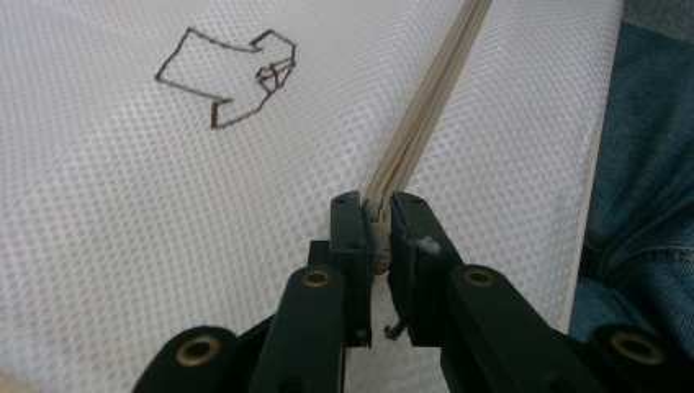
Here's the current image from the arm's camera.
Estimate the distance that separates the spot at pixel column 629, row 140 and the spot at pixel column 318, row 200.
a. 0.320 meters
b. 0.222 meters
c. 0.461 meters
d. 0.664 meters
b. 0.222 meters

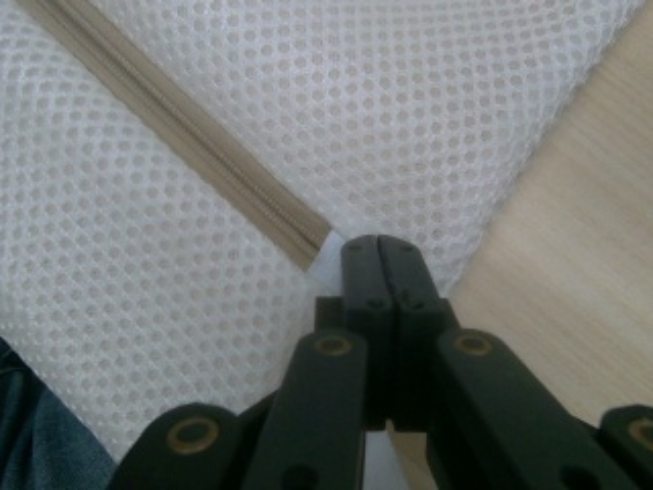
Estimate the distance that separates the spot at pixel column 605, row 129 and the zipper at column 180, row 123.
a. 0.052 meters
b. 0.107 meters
b. 0.107 meters

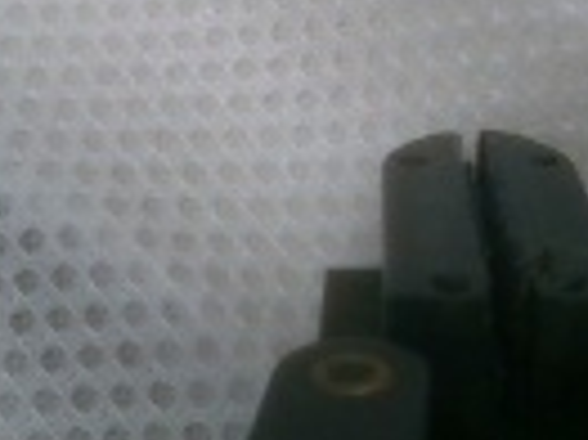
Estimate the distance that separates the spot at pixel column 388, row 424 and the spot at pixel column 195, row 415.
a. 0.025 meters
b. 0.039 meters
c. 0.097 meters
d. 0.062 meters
b. 0.039 meters

